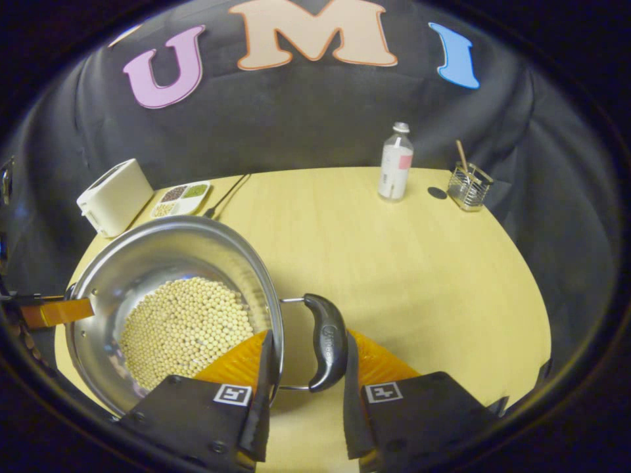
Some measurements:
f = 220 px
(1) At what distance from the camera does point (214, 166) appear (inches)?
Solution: About 20.7 in
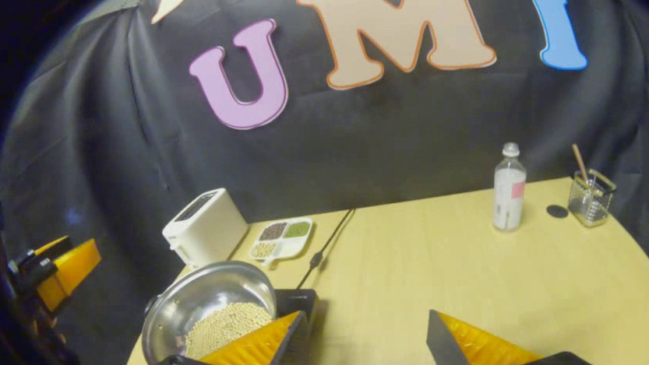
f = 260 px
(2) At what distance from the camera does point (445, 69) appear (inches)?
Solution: About 16.7 in
